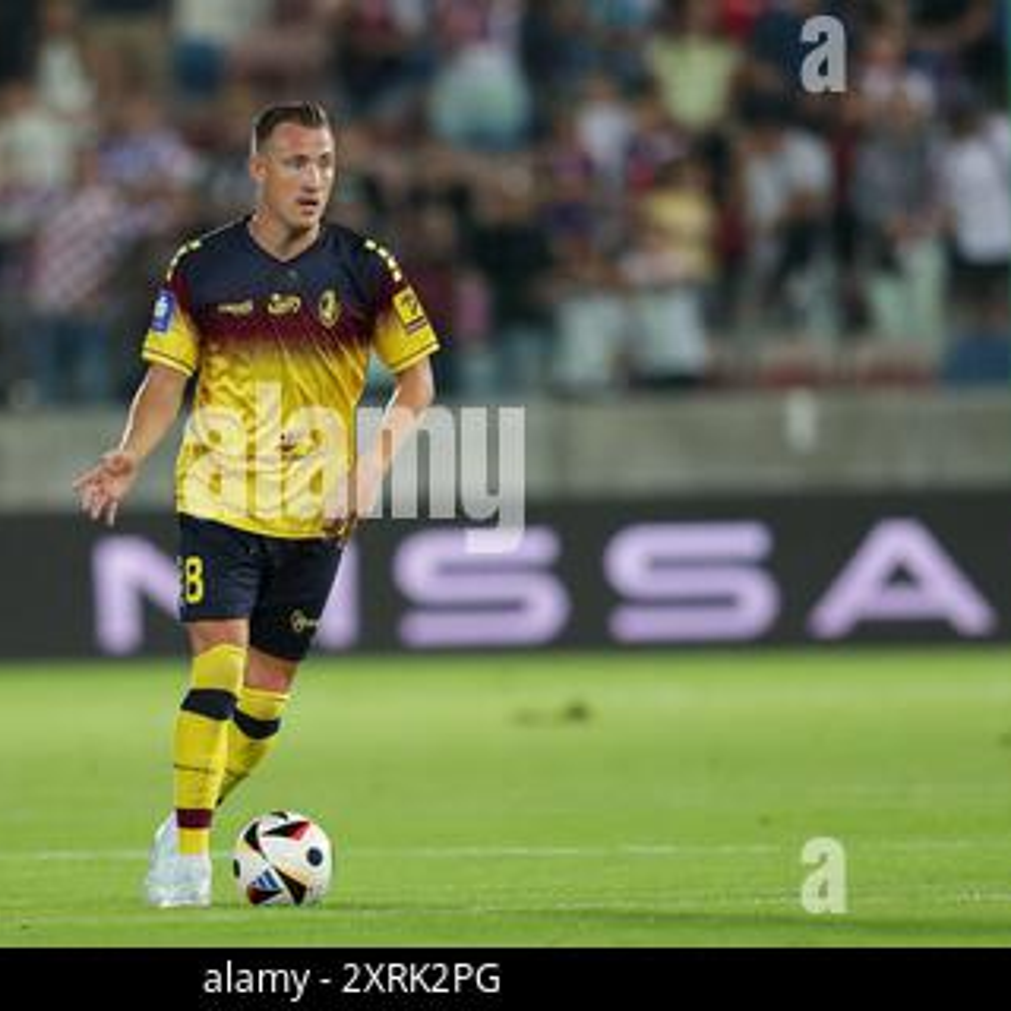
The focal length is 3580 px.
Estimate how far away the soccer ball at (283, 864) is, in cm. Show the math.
Endpoints: (233, 858), (334, 858)
Actual size ~ 29.3 cm
Apparent size = 334 - 233 = 101 px
Depth = focal length * actual size / apparent size = 3580 * 29.3 / 101 = 1038.6 cm
